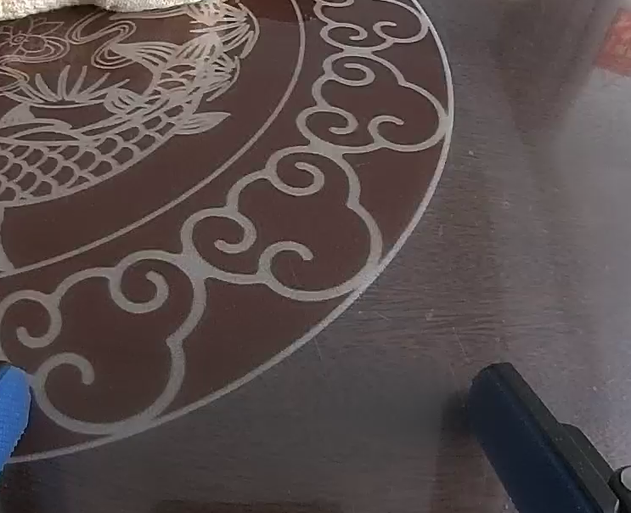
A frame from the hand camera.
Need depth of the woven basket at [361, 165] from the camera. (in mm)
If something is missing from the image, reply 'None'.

None

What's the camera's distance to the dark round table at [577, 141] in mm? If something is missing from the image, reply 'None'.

Depth: 172 mm.

